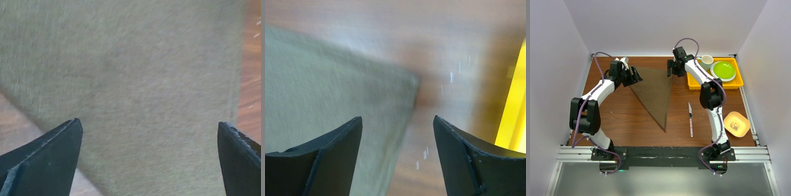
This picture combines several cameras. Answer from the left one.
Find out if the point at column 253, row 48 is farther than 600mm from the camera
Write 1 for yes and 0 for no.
0
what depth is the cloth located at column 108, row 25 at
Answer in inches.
10.9in
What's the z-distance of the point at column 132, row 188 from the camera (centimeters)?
30.6cm
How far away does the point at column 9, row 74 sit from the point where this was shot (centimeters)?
24.4cm
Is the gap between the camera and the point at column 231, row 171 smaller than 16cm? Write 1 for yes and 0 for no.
1
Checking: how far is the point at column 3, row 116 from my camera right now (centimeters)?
24.7cm
